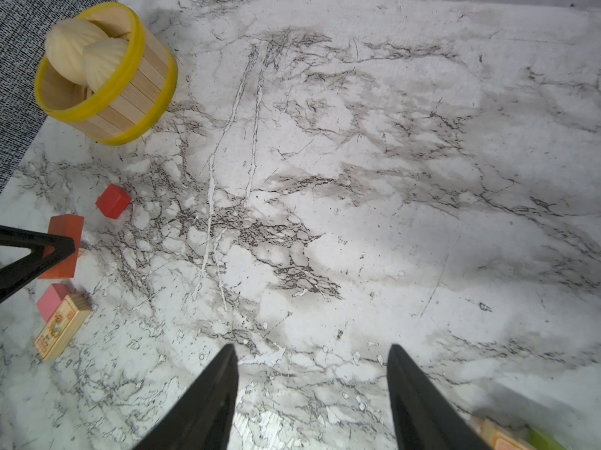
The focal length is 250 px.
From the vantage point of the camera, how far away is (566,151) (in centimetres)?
19.5

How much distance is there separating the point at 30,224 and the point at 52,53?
0.724ft

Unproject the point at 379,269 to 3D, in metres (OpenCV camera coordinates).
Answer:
(0.070, 0.037, 0.220)

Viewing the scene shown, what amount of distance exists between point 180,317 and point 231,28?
1.177 ft

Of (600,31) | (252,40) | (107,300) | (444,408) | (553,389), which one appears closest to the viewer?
(444,408)

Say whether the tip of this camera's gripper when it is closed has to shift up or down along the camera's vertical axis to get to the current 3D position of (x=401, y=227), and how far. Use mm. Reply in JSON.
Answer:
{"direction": "up", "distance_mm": 46}

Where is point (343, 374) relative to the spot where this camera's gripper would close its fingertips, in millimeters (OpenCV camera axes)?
(32, 68, 115)

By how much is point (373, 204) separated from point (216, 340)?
0.194m

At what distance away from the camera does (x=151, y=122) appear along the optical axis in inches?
13.70

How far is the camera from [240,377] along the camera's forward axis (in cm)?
23.7

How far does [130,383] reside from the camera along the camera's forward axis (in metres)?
0.270

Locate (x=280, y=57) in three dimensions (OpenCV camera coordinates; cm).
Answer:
(-2.5, -19.8, 31.3)

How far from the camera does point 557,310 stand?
0.577ft

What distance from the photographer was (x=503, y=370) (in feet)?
0.586

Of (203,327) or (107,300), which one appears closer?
(203,327)

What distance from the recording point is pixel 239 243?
0.884ft

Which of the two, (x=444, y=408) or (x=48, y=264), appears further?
(x=48, y=264)

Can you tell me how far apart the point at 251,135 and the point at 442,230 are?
0.225 m

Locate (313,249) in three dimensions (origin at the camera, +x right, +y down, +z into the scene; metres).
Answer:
(0.013, 0.021, 0.243)

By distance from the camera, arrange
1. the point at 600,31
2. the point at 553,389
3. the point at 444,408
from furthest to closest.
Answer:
the point at 600,31, the point at 553,389, the point at 444,408

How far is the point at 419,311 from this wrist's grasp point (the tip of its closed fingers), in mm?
144

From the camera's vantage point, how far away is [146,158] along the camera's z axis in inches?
13.43

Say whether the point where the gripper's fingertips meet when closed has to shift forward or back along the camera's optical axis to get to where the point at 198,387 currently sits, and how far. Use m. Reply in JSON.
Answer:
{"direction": "back", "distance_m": 0.021}

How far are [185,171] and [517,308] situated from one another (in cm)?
35.2

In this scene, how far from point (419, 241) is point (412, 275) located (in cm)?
2.8

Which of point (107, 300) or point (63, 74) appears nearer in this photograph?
point (107, 300)

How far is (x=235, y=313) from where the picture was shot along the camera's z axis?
0.829 ft
